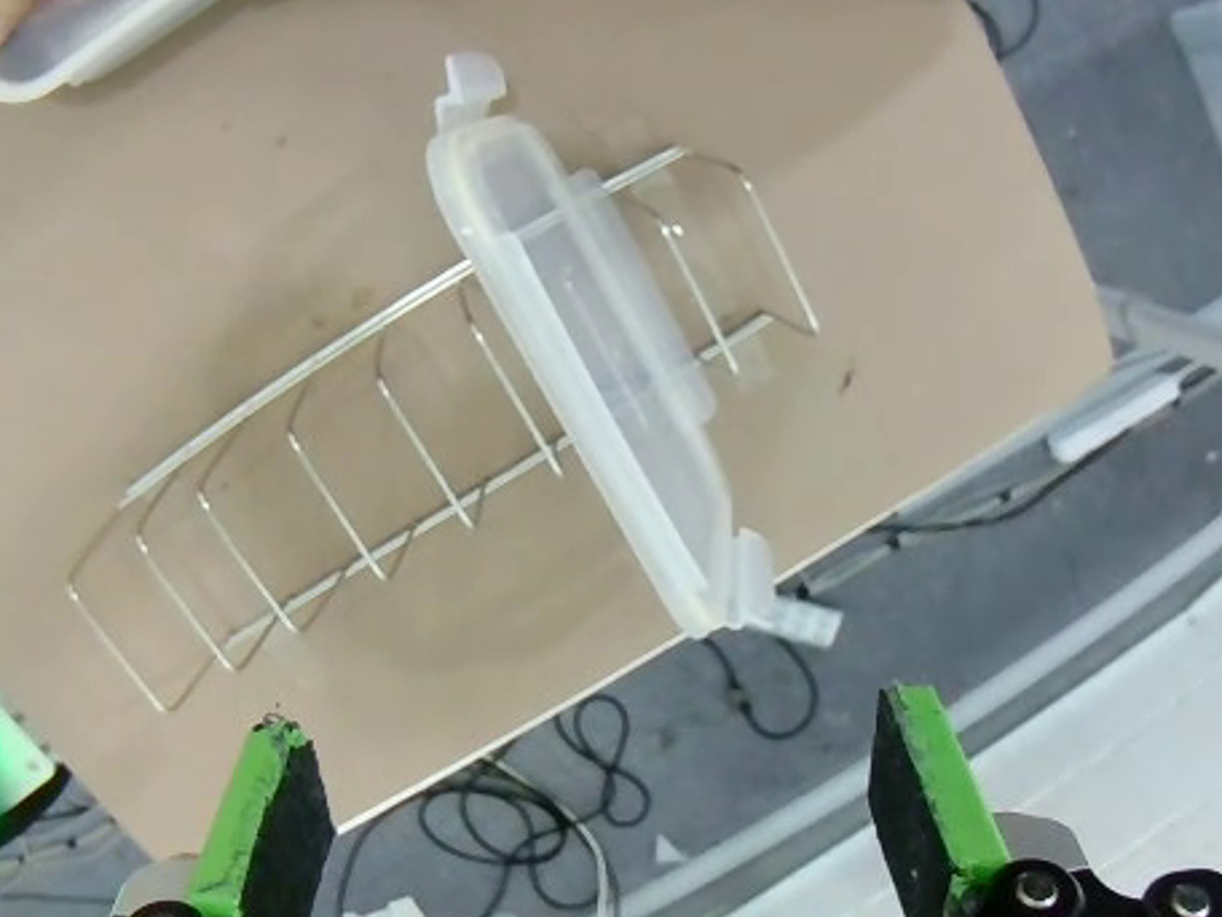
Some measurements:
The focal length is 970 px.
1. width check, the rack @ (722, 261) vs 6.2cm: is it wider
yep
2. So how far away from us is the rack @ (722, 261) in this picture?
Its depth is about 41.4cm.
